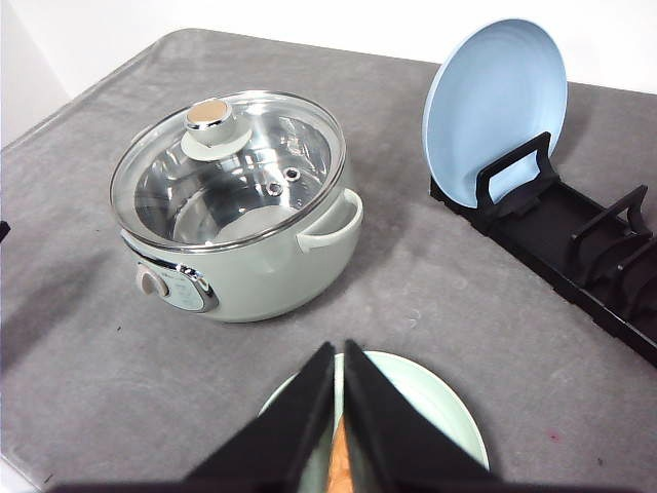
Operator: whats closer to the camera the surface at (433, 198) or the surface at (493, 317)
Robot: The surface at (493, 317).
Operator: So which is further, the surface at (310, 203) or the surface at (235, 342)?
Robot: The surface at (235, 342).
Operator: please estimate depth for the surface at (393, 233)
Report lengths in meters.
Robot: ~0.558 m.
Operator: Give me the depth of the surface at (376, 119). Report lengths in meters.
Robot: ~0.712 m.
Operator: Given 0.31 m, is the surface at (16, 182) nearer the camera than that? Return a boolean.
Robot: False
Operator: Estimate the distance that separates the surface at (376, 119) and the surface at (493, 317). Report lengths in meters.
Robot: ~0.373 m.
